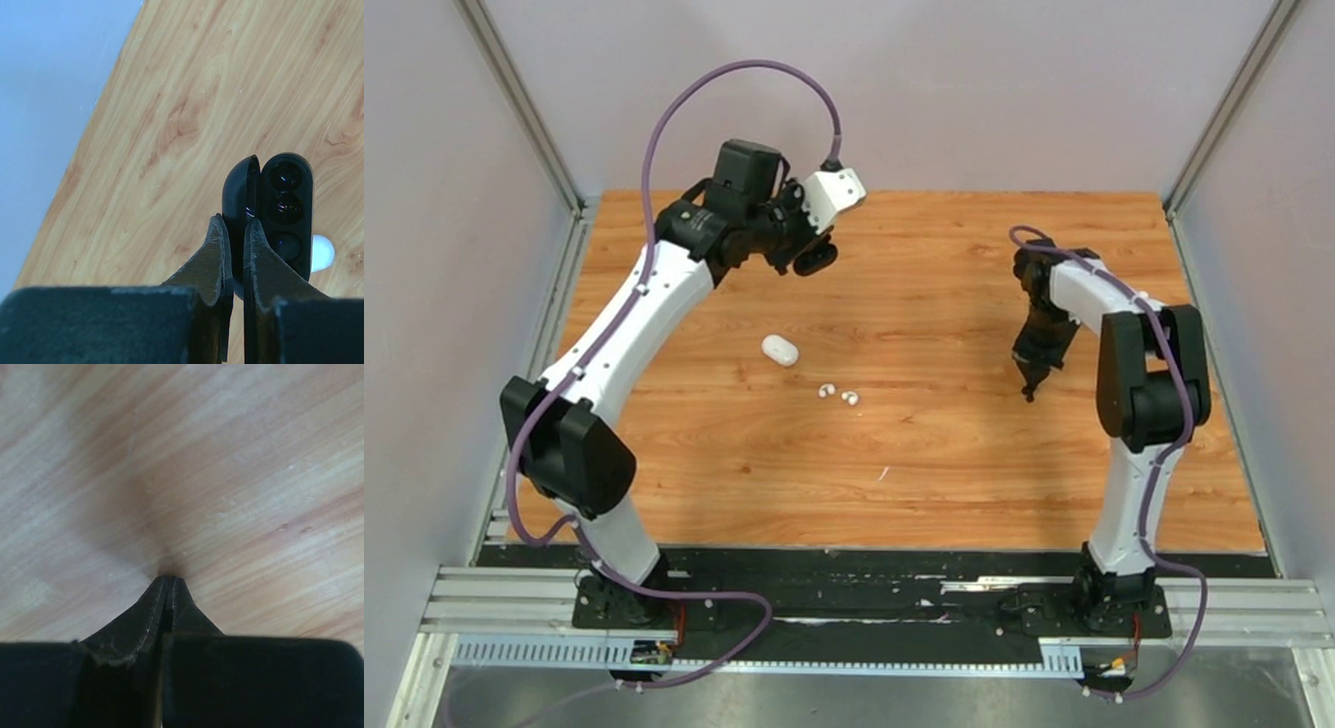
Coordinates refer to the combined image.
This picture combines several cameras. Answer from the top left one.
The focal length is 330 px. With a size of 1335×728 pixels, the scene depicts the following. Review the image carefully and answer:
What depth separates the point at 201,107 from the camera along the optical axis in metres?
0.440

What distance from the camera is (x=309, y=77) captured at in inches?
14.40

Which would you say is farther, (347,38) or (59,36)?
(59,36)

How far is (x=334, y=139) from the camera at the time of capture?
35.1 centimetres

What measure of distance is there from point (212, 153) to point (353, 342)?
0.409m

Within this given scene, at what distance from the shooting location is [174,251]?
0.464 metres

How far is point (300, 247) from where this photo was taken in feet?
0.459

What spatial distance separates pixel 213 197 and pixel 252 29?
0.218m

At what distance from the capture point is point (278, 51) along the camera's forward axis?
385mm

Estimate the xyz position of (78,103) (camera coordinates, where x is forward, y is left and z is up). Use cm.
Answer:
(51.0, 14.7, 11.4)

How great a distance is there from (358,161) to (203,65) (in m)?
0.235

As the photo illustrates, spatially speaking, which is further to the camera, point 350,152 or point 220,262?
point 350,152

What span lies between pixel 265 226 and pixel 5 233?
0.511 m

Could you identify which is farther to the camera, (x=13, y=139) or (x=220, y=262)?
(x=13, y=139)

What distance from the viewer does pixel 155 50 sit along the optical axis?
0.478 meters

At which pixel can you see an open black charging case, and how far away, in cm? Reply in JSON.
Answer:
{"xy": [285, 204], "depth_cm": 14.0}

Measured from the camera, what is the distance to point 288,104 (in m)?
0.380

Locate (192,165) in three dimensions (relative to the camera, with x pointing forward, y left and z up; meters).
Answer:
(0.447, -0.016, 0.022)
